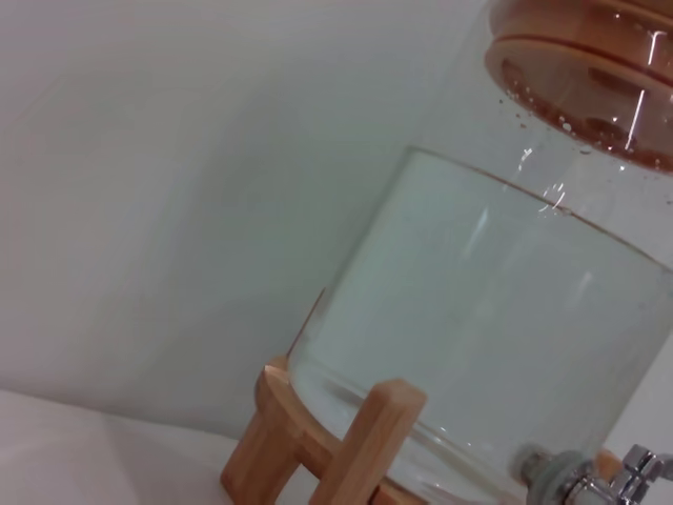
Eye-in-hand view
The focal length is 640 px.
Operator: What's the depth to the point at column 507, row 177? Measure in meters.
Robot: 0.259 meters
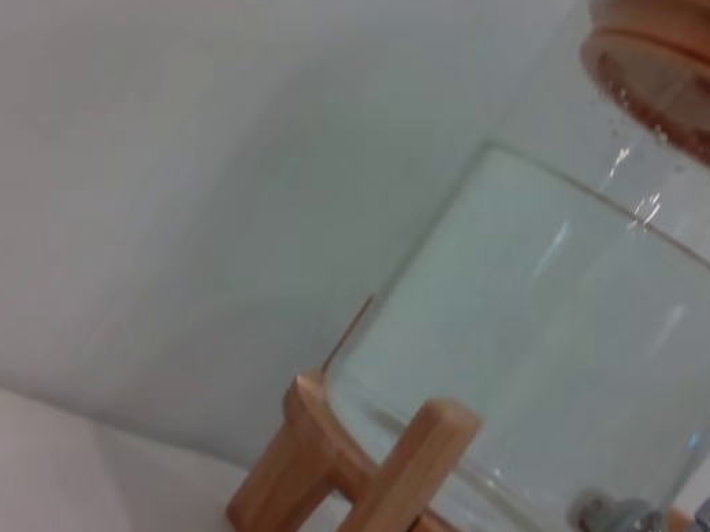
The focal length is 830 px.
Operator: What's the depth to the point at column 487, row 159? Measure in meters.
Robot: 0.329 meters
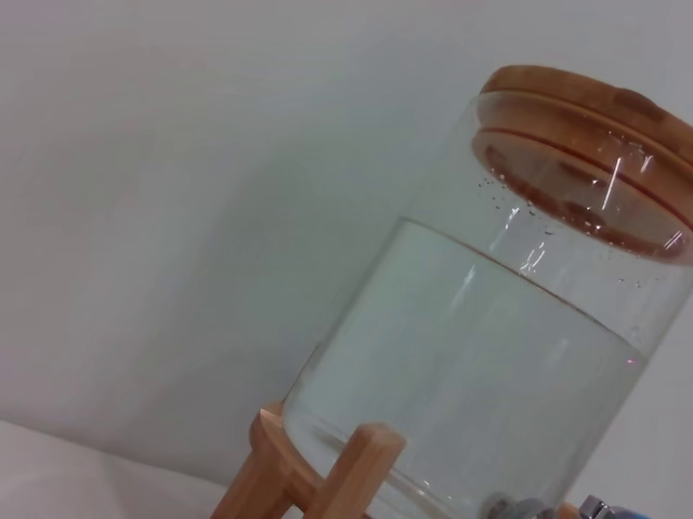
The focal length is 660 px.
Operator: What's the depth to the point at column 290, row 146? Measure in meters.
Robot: 0.454 meters
